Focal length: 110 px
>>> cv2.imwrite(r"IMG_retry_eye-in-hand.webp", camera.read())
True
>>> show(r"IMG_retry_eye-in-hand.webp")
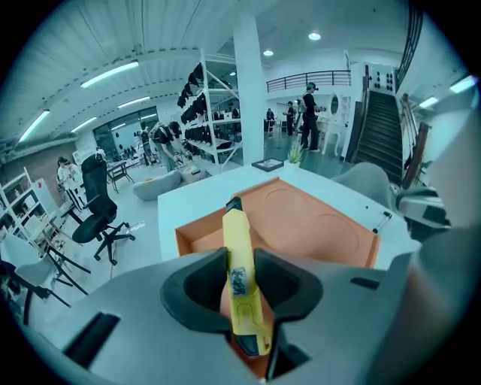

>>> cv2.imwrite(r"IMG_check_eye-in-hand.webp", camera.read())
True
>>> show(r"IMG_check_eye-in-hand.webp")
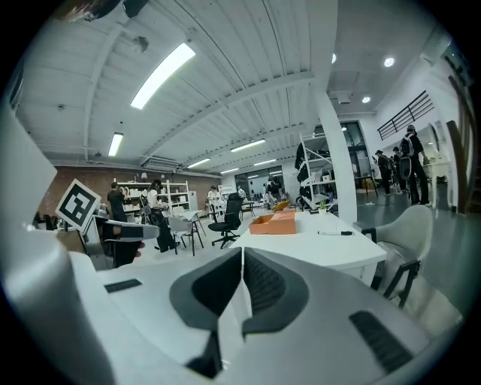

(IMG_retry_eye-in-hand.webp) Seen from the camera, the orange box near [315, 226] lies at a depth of 155 mm.
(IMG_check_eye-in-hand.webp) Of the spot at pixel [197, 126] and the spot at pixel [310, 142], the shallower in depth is the spot at pixel [310, 142].
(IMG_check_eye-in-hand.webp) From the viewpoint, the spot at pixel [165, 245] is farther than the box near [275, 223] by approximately 1592 mm.
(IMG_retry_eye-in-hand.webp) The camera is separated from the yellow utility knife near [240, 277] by 86 mm.
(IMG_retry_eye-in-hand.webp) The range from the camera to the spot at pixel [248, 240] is 107 mm.
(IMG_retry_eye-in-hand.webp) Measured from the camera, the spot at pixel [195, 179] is 1931 mm away.
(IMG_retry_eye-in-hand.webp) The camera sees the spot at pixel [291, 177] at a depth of 442 mm.
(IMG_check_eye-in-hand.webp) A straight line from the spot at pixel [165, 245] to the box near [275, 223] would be 2726 mm long.
